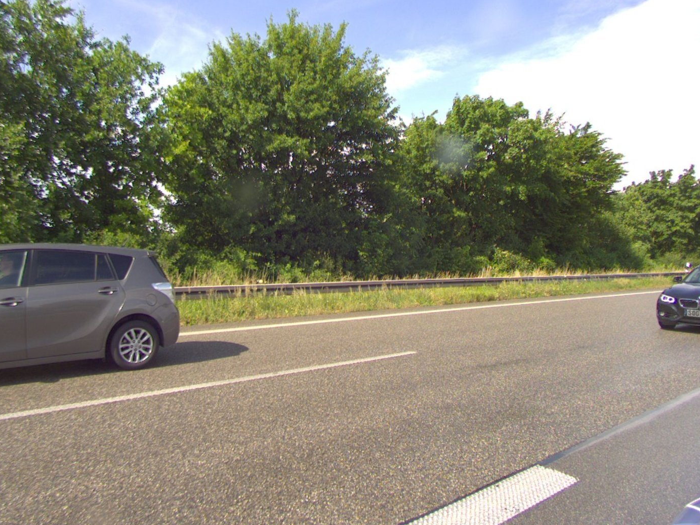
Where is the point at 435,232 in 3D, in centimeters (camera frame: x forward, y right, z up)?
(2348, 383, 132)

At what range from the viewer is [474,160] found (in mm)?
24329

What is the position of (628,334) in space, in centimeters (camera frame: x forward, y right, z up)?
(1023, 528, -133)

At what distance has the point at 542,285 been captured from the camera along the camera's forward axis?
21.4 metres

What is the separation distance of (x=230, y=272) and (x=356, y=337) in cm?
710

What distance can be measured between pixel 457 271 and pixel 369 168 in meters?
6.13

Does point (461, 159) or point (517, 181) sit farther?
point (517, 181)

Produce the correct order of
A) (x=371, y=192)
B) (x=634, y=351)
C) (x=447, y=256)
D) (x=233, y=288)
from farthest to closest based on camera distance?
1. (x=447, y=256)
2. (x=371, y=192)
3. (x=233, y=288)
4. (x=634, y=351)

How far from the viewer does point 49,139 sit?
13.1 meters

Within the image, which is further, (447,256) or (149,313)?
(447,256)

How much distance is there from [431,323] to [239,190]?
29.3ft

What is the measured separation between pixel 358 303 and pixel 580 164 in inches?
764

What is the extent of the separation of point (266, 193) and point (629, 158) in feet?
78.4

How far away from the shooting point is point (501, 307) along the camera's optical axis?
15.4m

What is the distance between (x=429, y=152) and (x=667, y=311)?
1386 cm

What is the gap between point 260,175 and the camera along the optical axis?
17388 millimetres

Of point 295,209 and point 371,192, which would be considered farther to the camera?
point 371,192

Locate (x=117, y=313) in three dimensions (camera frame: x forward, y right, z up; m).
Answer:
(6.13, -2.95, -0.62)

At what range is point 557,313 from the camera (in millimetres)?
13900

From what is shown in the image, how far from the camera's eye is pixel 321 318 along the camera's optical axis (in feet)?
39.4

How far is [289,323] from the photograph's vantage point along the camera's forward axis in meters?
11.0

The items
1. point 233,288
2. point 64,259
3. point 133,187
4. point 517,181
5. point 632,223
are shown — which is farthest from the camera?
point 632,223

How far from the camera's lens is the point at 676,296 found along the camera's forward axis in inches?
445
